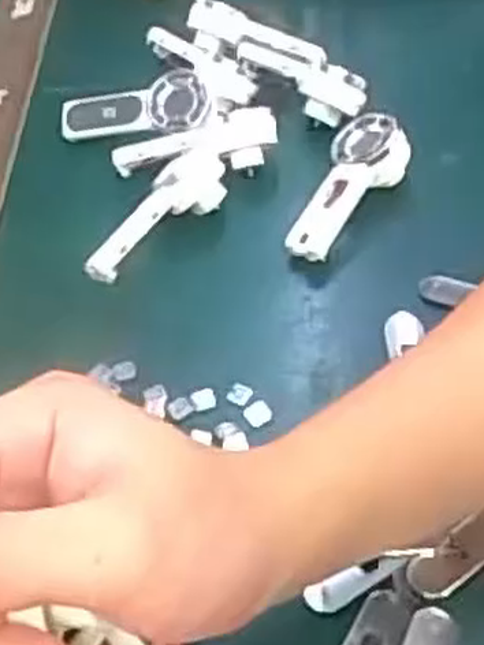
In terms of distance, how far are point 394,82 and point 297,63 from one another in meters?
0.06

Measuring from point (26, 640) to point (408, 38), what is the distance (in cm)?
45.0

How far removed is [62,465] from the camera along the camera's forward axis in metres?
0.30

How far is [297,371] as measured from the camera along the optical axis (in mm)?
477

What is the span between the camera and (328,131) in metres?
0.56

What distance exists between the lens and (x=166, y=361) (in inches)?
19.42

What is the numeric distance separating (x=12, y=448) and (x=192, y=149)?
28.2 centimetres

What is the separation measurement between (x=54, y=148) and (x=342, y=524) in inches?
12.95

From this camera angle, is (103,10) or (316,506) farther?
(103,10)

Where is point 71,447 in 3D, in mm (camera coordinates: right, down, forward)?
(-50, 36, 301)

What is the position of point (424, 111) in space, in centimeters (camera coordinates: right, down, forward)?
(10.9, -12.6, 57.4)

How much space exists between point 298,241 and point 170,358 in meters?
0.09

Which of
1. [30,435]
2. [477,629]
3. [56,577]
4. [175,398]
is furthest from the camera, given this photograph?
[175,398]

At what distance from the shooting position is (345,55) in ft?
1.98

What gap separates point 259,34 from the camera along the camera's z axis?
597 millimetres

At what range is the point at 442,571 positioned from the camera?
1.347 ft

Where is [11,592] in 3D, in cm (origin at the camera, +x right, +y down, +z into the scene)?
(-6.0, 6.9, 27.1)

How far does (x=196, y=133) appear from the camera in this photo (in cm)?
54.4

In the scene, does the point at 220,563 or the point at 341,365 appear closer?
the point at 220,563

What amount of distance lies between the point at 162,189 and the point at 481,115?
20.2 cm

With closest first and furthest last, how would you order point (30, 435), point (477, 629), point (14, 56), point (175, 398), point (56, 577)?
point (56, 577)
point (30, 435)
point (477, 629)
point (175, 398)
point (14, 56)

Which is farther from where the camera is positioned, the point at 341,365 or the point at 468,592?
the point at 341,365

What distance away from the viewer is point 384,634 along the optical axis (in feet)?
1.32
